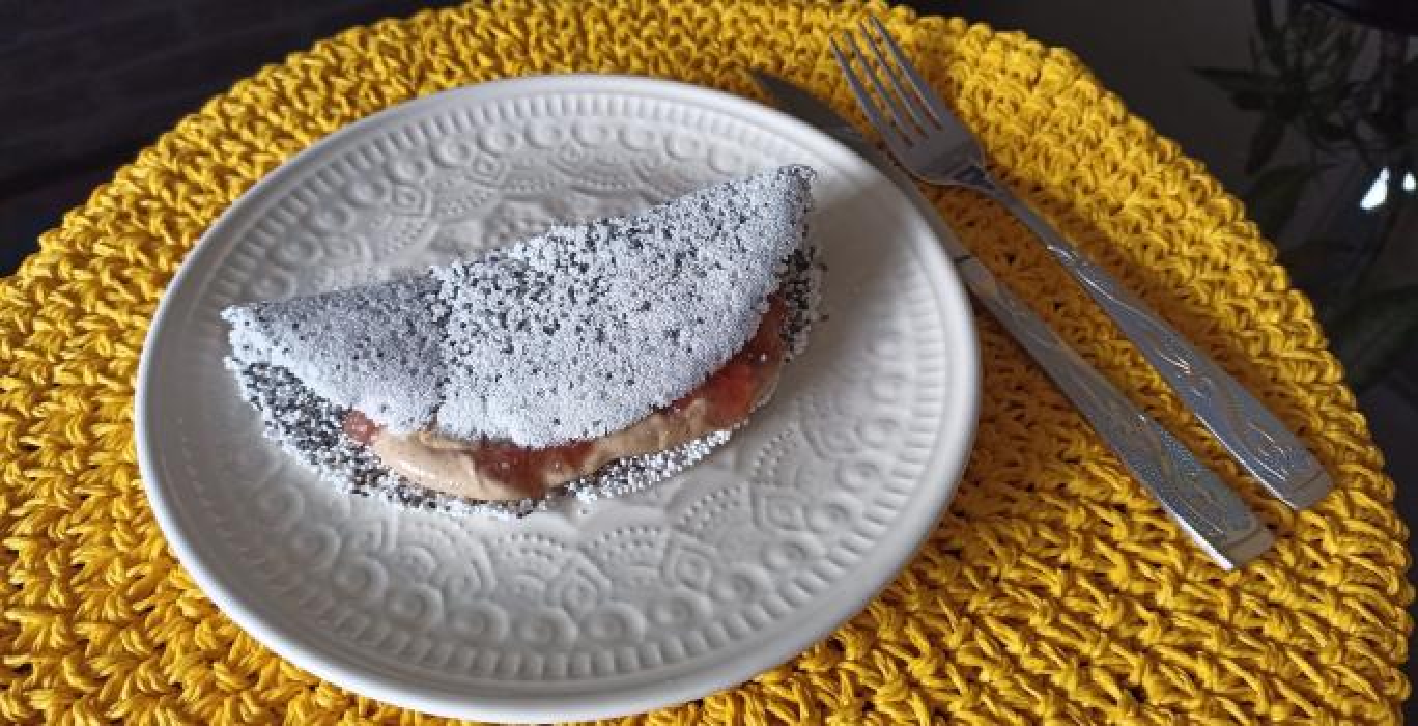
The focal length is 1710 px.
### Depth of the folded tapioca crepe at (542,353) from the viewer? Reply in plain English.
Looking through the camera, the folded tapioca crepe at (542,353) is about 39.4 centimetres away.

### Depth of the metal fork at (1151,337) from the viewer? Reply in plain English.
Looking through the camera, the metal fork at (1151,337) is about 42.1 centimetres away.

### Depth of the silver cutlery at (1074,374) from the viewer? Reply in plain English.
Looking through the camera, the silver cutlery at (1074,374) is about 41.9 centimetres away.

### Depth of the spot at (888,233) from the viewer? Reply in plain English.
Looking through the camera, the spot at (888,233) is about 43.3 centimetres away.

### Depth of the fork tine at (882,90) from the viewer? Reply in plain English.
Looking through the camera, the fork tine at (882,90) is about 48.0 centimetres away.

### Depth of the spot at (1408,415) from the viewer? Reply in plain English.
Looking through the camera, the spot at (1408,415) is about 47.5 centimetres away.

